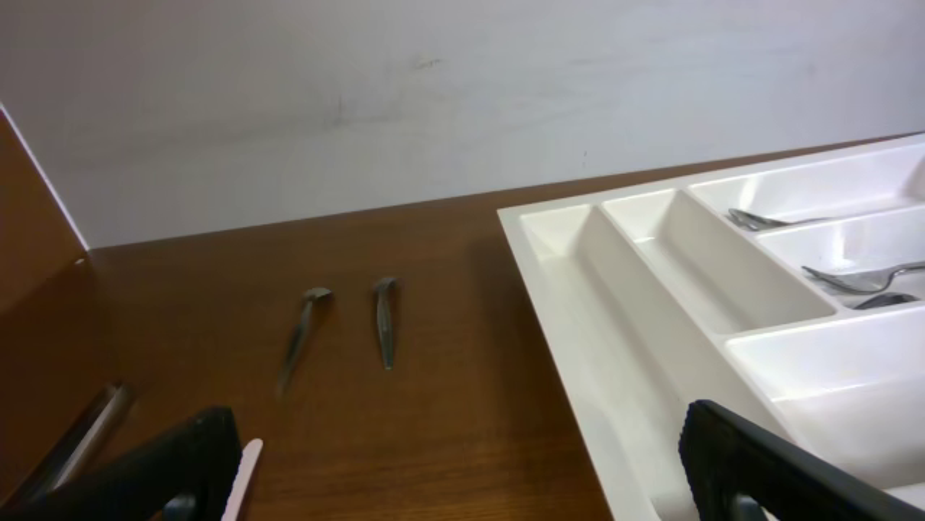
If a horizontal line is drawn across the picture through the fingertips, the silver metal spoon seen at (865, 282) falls above it.
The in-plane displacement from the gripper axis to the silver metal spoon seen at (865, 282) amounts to 309 millimetres right and 100 millimetres down.
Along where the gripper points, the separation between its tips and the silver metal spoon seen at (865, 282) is 245 millimetres.
